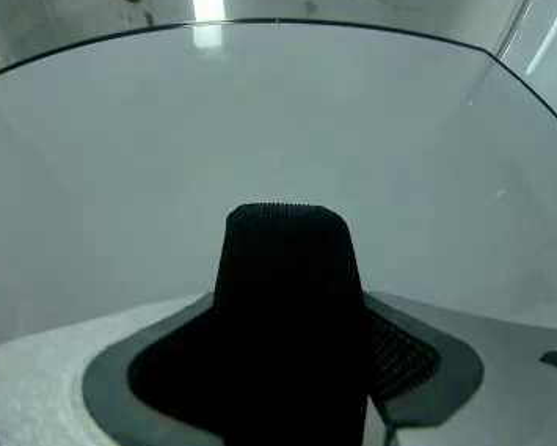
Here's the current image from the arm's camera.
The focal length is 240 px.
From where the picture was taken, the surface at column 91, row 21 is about 46.6 inches away.
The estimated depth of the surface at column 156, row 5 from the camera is 40.2 inches.
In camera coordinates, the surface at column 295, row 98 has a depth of 8.0 inches.
